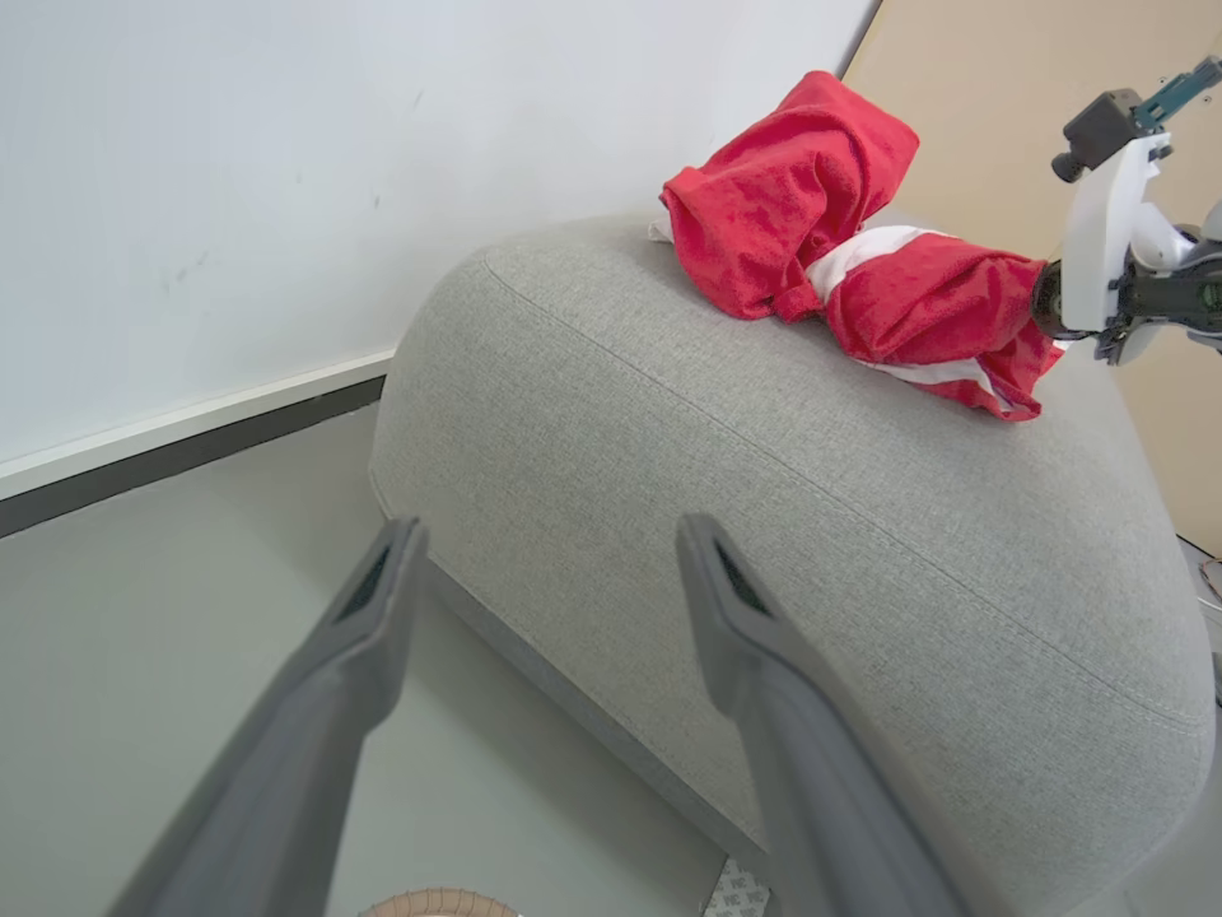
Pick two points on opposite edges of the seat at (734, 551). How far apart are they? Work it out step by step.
True size: about 53.2 cm
Edges: (374, 439), (1210, 699)
Size in the image = sqrt((1210 - 374)^2 + (699 - 439)^2) = 875 px
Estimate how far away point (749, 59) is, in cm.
103.4
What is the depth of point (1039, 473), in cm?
36.3
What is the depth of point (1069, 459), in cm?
38.5
